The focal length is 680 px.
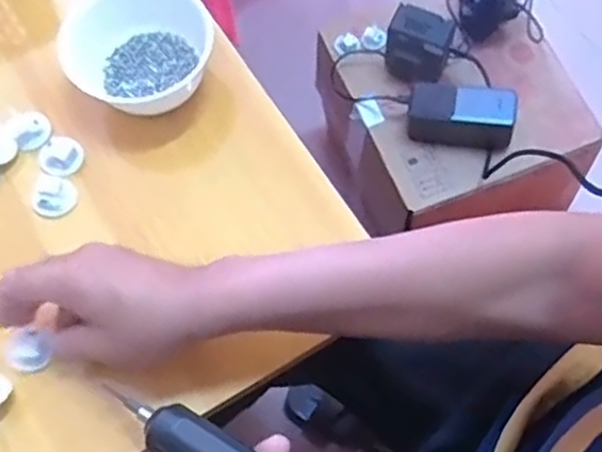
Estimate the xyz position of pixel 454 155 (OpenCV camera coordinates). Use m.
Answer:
(0.194, -0.087, 0.862)

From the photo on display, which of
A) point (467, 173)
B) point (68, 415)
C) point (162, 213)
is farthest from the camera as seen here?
point (467, 173)

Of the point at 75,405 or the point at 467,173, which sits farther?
the point at 467,173

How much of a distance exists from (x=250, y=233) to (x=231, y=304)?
114mm

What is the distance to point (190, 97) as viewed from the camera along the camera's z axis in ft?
1.94

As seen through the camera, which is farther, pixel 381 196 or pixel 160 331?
pixel 381 196

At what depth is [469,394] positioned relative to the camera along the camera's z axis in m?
0.53

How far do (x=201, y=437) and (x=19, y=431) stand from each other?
0.15 meters

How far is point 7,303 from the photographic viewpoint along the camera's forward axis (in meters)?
0.45

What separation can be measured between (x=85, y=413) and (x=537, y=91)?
2.231 ft

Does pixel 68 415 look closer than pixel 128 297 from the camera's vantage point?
No

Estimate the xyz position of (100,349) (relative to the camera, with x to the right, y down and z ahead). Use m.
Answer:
(-0.126, 0.079, 0.439)

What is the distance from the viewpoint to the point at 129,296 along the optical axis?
0.43m

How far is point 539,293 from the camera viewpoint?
379 mm

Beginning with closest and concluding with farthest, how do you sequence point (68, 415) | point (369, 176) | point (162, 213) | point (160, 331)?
1. point (160, 331)
2. point (68, 415)
3. point (162, 213)
4. point (369, 176)

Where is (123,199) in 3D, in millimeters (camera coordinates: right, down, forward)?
(-139, -18, 566)

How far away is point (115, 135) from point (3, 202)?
0.327 feet

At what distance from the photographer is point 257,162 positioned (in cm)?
56.4

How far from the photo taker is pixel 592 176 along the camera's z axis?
123.6 cm

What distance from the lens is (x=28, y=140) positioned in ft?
1.91

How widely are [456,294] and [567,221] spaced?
0.251 ft

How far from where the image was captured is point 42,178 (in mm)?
563

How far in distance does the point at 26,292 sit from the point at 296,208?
202 mm
